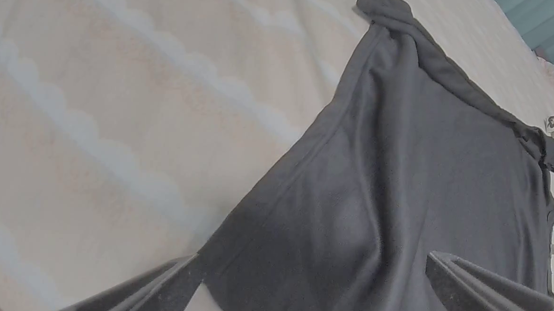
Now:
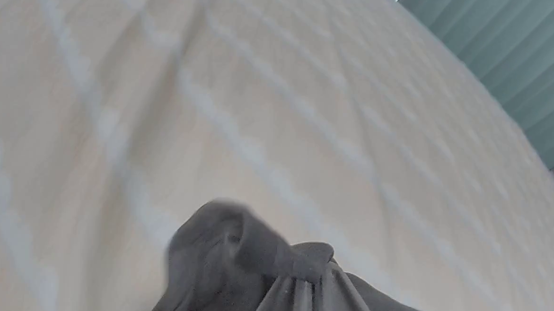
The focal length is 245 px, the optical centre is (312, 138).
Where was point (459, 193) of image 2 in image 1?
[445, 20]
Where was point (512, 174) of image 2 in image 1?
[488, 29]
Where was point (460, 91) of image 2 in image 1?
out of view
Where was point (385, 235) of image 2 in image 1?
hidden
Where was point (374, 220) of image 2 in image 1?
hidden
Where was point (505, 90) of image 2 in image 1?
out of view
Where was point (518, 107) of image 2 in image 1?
out of view
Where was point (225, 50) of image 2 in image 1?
out of view
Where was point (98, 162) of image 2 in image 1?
out of view
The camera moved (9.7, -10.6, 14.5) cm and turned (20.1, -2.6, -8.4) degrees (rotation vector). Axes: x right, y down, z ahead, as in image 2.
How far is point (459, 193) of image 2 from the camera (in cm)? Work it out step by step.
In image 1: (445, 20)
Lens distortion: too large to triangulate
Depth by eye ≈ 28.2 cm
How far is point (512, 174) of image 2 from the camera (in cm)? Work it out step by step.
In image 1: (488, 29)
Lens distortion: too large to triangulate
Depth by eye ≈ 46.2 cm
